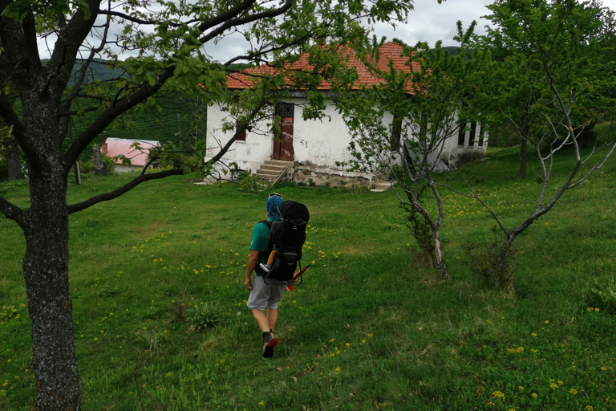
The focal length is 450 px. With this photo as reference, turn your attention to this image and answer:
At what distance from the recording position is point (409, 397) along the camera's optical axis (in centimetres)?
364

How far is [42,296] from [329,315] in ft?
11.9

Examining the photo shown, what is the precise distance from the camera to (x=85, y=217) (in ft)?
48.6

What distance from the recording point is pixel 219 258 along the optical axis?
9.83 meters

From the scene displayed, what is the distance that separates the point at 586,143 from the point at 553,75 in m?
20.2

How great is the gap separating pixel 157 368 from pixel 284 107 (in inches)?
652

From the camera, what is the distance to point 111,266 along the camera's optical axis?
9.66 meters

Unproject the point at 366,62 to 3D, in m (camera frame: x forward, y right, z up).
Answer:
(6.75, 0.88, 2.16)

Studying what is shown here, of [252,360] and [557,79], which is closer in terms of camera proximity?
[252,360]

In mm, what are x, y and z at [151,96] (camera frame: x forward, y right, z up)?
(4750, -1657, 1154)

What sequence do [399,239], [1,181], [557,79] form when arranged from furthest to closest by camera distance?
1. [1,181]
2. [399,239]
3. [557,79]

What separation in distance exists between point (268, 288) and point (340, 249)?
486cm

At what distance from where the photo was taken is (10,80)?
163 inches

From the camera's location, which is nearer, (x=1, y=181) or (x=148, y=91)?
(x=148, y=91)

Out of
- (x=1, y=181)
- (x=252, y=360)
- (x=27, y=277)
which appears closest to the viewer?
(x=27, y=277)

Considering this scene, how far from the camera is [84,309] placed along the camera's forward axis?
7.32 m

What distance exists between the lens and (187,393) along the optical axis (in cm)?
445

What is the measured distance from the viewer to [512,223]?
10.3 metres

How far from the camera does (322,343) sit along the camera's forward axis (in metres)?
5.34

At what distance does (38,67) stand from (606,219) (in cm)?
999

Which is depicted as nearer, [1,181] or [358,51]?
[358,51]

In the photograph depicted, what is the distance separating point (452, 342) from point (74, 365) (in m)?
3.56

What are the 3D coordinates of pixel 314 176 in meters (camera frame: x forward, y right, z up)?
(19.81, 0.27, 1.30)
